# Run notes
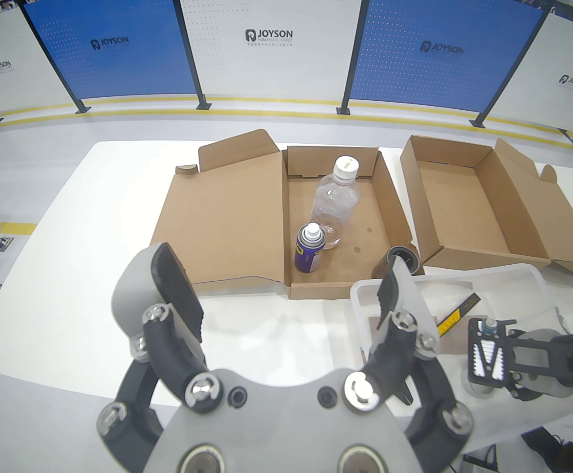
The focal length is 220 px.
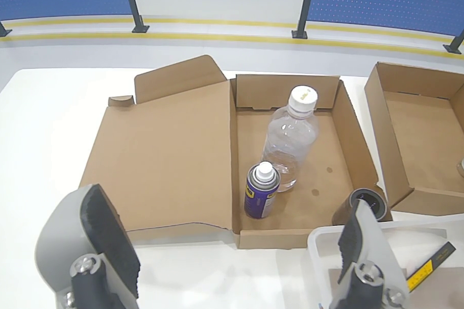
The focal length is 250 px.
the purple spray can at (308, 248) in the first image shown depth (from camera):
319 millimeters
